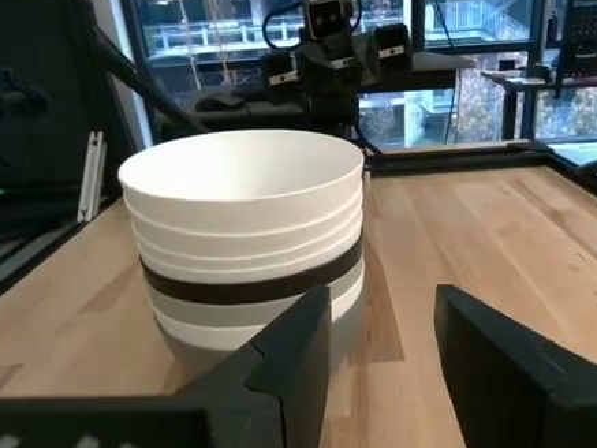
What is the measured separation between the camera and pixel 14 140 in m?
0.79

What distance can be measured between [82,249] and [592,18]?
243.2 centimetres

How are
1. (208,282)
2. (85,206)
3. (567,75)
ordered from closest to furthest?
(208,282) < (85,206) < (567,75)

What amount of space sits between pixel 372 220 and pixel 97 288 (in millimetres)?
335

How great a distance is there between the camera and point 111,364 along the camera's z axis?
0.38 m

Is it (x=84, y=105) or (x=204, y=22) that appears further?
(x=204, y=22)

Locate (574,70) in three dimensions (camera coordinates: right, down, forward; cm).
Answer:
(140.8, -78.7, 211.9)

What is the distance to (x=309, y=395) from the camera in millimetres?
74

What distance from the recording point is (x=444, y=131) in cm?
343.1

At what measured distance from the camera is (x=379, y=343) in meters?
0.36

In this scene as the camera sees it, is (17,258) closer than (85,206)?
Yes

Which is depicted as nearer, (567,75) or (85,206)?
(85,206)

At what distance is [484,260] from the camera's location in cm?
46.3

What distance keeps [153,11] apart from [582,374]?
3.95 meters

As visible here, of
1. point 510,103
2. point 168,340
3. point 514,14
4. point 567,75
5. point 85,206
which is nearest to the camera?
point 168,340

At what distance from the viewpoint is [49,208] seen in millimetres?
764

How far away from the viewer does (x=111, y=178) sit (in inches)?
30.54

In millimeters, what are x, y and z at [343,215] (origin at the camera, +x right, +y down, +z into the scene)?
(28, -5, 265)

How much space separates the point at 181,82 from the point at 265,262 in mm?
3715

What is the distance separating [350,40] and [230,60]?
3.27 meters

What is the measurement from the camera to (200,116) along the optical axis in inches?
42.72

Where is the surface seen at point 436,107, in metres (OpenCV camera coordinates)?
(1.078, -0.910, 3.365)

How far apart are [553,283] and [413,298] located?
14.0 cm
